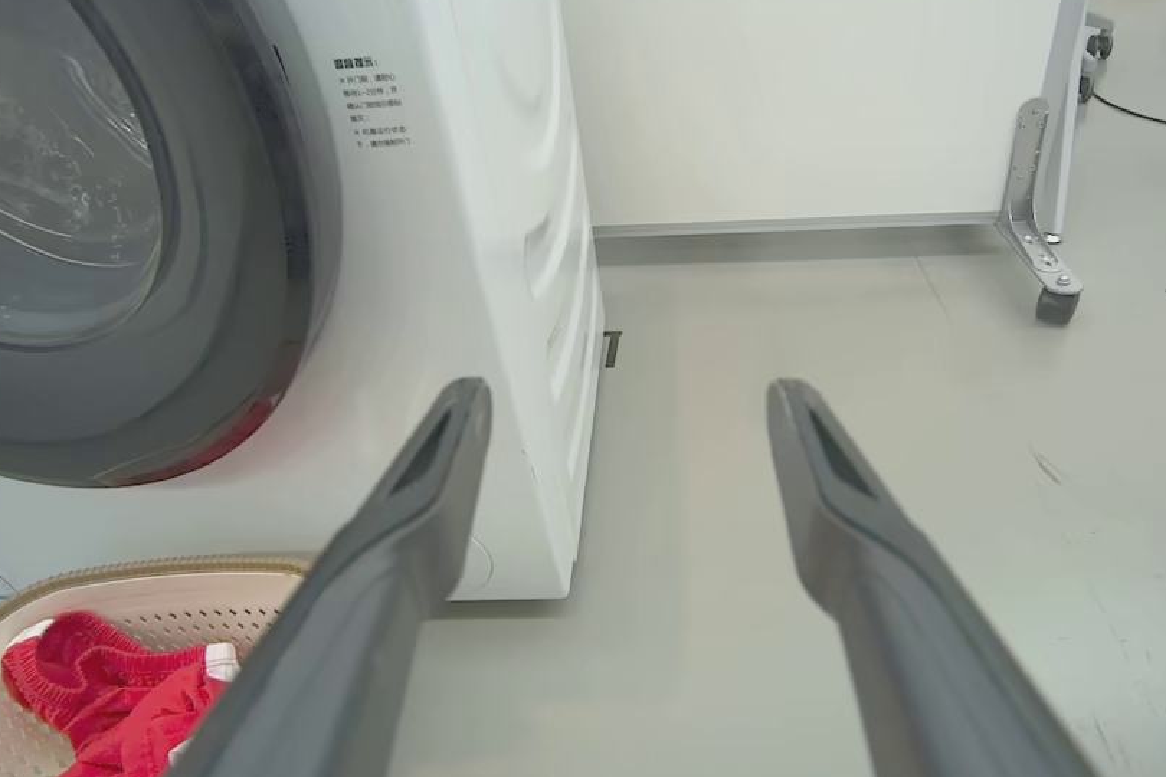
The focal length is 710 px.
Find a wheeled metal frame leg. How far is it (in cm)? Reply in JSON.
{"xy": [1019, 226], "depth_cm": 92.9}
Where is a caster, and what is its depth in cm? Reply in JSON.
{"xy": [1057, 305], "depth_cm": 83.6}
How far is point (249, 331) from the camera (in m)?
0.380
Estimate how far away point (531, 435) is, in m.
0.486
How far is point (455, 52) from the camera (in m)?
0.357
